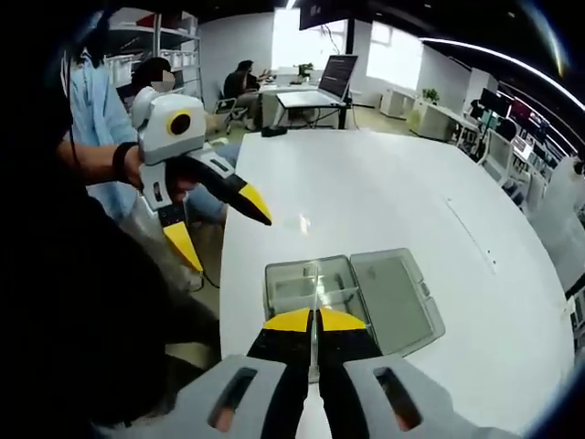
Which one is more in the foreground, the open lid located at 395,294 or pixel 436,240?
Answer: The open lid located at 395,294
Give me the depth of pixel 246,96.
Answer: Approx. 254.6 cm
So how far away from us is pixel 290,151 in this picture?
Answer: Approx. 59.3 cm
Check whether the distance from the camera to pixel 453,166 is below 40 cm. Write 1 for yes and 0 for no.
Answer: 0
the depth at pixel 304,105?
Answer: Approx. 69.2 cm
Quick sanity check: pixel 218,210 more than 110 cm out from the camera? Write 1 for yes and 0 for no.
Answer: 0
